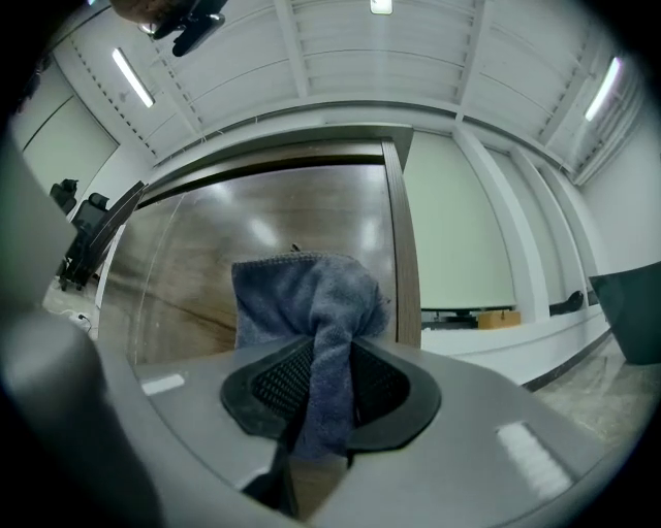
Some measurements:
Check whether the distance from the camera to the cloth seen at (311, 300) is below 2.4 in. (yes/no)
No.

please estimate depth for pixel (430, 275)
About 31.2 in.

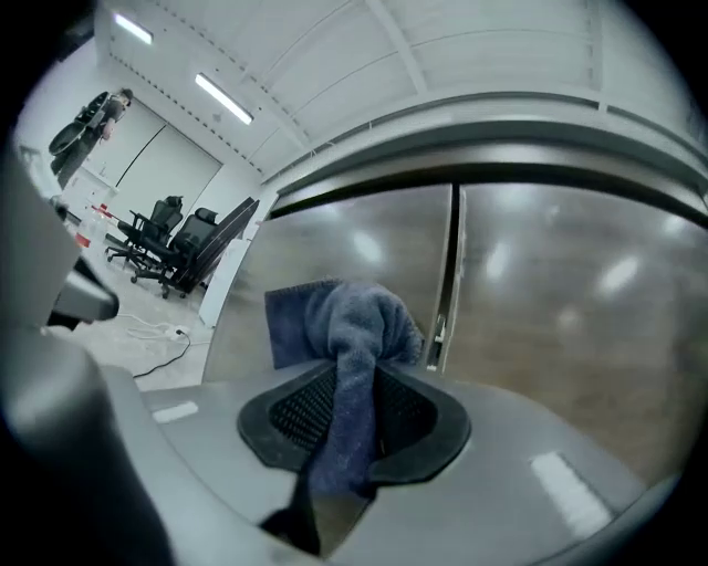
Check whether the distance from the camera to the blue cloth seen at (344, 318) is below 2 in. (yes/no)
No.

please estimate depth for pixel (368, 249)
About 5.7 in.

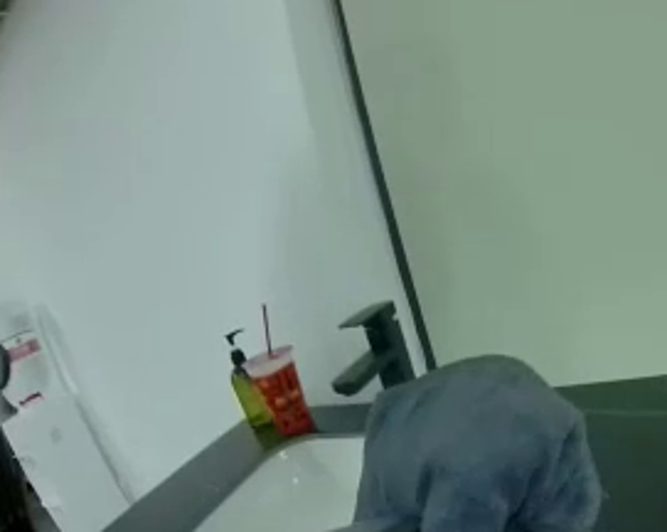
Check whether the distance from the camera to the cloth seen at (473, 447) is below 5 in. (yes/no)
Yes.

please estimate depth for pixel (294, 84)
About 28.2 in.

